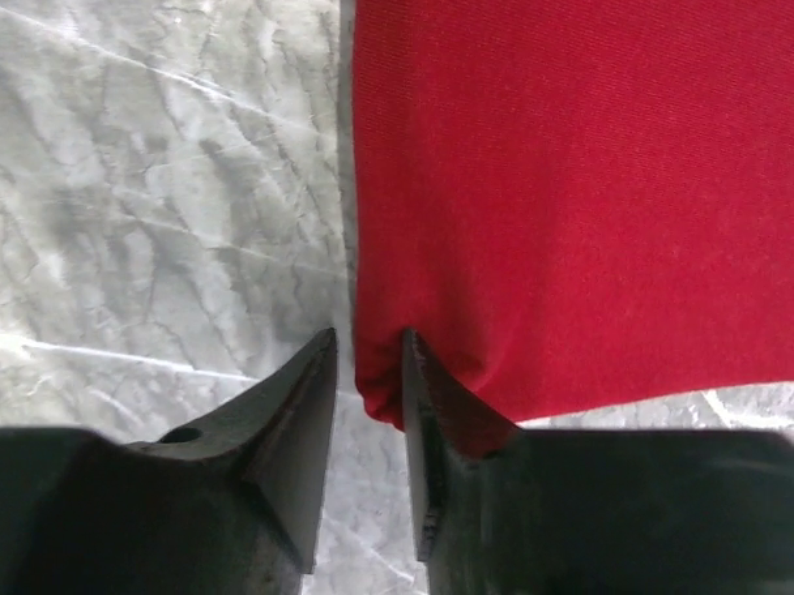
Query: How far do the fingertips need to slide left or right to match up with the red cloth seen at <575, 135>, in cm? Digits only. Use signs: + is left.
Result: -5.4
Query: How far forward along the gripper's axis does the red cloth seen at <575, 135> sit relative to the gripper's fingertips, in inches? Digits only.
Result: 1.3
